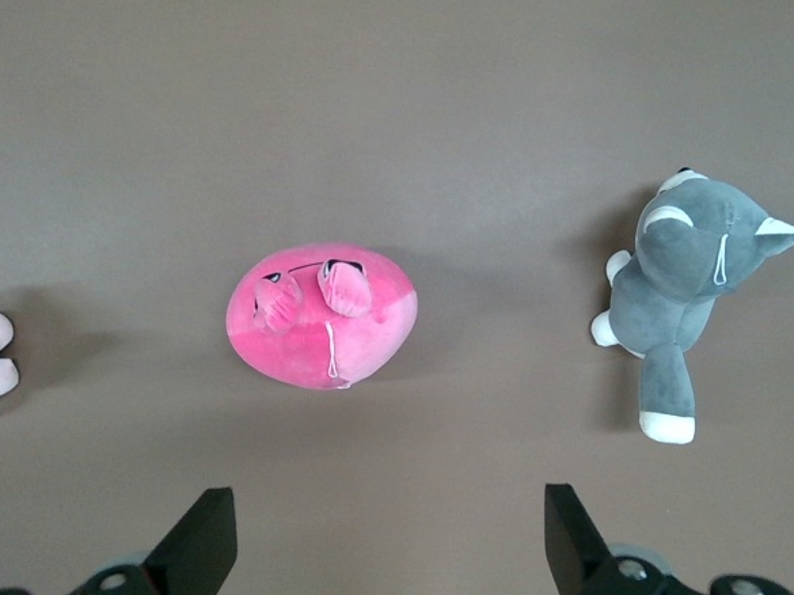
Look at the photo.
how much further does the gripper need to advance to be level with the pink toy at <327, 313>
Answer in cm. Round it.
29
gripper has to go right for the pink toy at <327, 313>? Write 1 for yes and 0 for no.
0
